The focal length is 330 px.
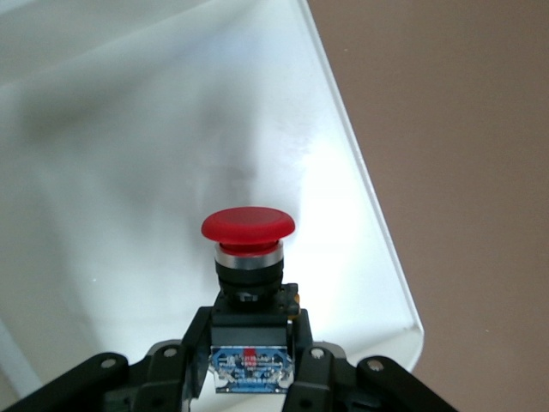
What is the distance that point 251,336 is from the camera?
5.16 inches

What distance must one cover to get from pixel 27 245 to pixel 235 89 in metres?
0.20

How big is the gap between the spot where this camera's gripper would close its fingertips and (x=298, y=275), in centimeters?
12.0

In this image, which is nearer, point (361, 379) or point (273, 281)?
point (361, 379)

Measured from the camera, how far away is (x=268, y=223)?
5.22 inches

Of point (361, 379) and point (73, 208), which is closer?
point (361, 379)

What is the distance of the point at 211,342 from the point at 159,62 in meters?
0.21

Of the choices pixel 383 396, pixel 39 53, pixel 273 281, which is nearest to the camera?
pixel 383 396

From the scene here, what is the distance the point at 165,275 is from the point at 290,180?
0.13 metres

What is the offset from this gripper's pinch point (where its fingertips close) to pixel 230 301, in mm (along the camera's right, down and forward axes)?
(-9, -20, -25)

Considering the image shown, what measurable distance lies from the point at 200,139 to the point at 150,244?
9.4cm

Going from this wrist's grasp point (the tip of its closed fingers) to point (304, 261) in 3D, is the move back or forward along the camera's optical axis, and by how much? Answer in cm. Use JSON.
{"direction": "forward", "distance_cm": 11.6}

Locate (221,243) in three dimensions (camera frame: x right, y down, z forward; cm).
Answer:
(-2.3, 1.5, 13.8)

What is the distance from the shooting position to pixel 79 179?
26.2cm

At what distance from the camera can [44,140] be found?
25.3cm

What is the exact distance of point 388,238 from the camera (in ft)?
0.92

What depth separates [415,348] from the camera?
0.28 m

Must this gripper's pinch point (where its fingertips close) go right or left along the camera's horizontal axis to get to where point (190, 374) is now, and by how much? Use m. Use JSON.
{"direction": "left", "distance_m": 0.021}

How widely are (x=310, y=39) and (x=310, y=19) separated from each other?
0.02 metres

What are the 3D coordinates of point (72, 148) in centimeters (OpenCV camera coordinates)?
(-15.4, -4.4, 24.8)

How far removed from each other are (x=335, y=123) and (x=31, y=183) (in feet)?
0.79

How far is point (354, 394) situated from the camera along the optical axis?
105mm

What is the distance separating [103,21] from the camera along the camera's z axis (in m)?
0.24

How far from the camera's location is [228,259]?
130 mm

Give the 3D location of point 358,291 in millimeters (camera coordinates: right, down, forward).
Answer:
(71, 73, 287)

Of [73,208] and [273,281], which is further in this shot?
[73,208]

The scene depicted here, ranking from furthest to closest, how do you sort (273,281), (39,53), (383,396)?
1. (39,53)
2. (273,281)
3. (383,396)
